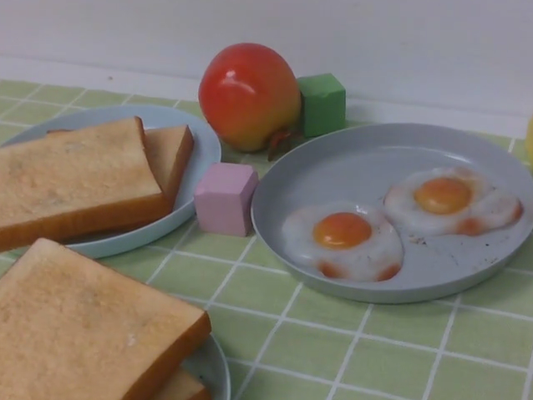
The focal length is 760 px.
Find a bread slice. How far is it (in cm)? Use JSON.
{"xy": [36, 374], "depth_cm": 37.1}
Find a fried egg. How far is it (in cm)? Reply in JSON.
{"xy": [341, 236], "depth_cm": 48.6}
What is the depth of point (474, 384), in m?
0.402
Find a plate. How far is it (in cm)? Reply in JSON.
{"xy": [344, 167], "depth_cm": 55.9}
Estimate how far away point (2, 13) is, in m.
0.741
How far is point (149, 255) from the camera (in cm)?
50.8
